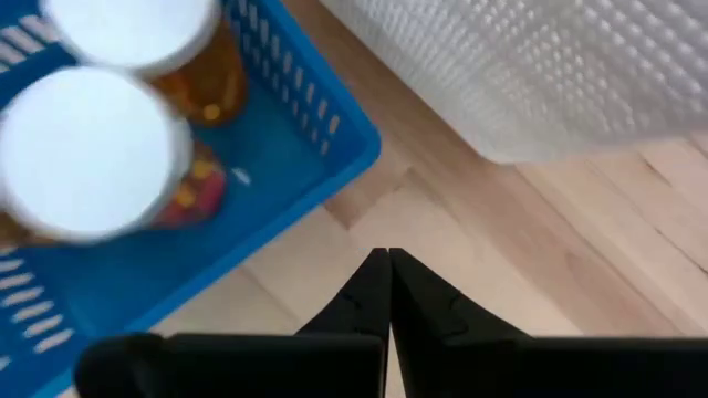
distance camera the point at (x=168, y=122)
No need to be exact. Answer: From where the picture was taken, the point at (x=168, y=122) is about 98 millimeters away.
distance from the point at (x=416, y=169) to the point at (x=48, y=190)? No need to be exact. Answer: The distance from the point at (x=416, y=169) to the point at (x=48, y=190) is 135 millimeters.
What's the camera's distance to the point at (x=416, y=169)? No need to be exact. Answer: The point at (x=416, y=169) sits 171 millimeters from the camera.
